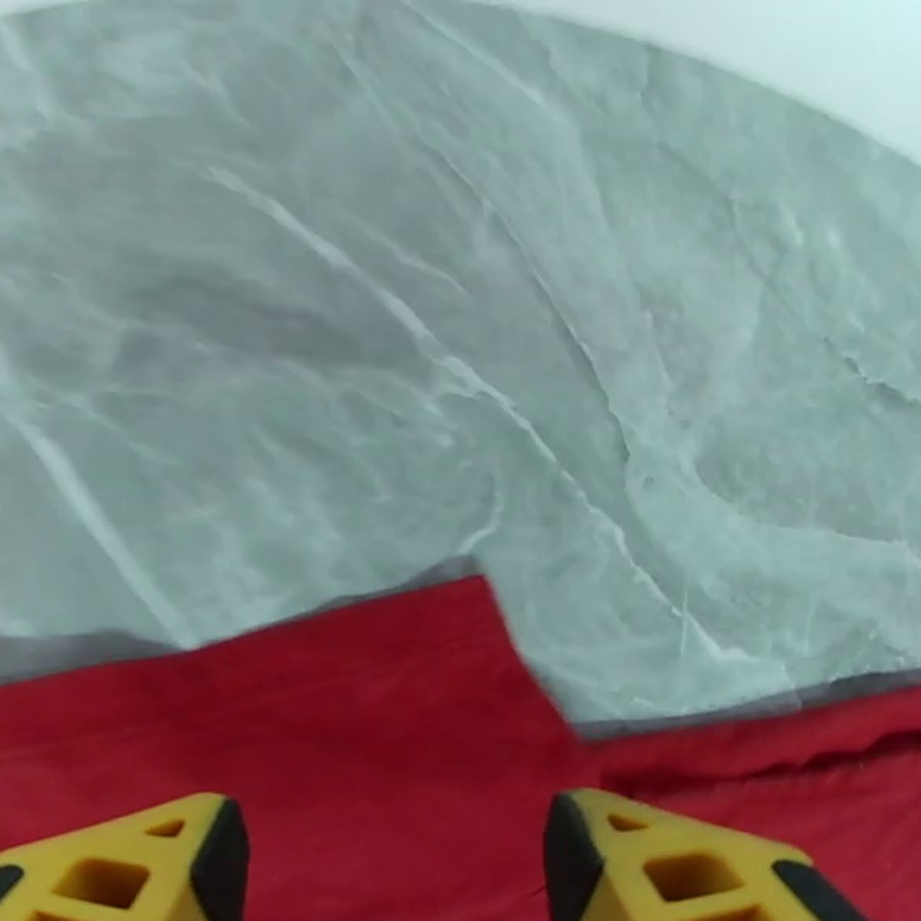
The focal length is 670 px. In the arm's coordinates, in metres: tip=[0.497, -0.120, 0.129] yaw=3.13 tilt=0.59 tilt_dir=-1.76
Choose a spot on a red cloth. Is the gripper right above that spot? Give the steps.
Red cloth: at (390, 752)
Where the gripper would land: (358, 683)
Error right in the image ≈ 0.010 m
Error up in the image ≈ -0.023 m
Image right, in the arm's axes = (cos(yaw), sin(yaw)) = (cos(3.13), sin(3.13)) = (-1.000, 0.012)
Image up, in the arm's axes = (-sin(yaw), cos(yaw)) = (-0.012, -1.000)
Move = error right × image right + error up × image up = 0.010 × (-1.000, 0.012) + (-0.023) × (-0.012, -1.000) = (-0.010, 0.023) m
Goal = tip + move = (0.497, -0.120) + (-0.010, 0.023) = (0.487, -0.097) m
Length of the move = √((-0.010)² + 0.023²) = 0.025 m
Lined up (within 0.02 m)? 0.025 ≥ 0.02, so no
